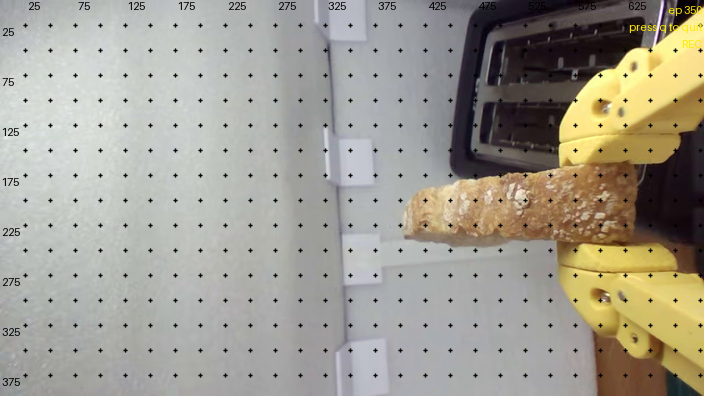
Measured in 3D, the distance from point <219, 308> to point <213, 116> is 0.196 m.
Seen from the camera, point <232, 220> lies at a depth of 0.420 m.
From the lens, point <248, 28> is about 0.477 m away.
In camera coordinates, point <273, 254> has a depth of 0.447 m.
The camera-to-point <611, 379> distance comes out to 0.682 m.
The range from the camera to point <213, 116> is 0.424 m.
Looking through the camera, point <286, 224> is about 0.468 m away.
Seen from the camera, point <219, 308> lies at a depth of 0.395 m.
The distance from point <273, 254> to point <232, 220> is 0.060 m.
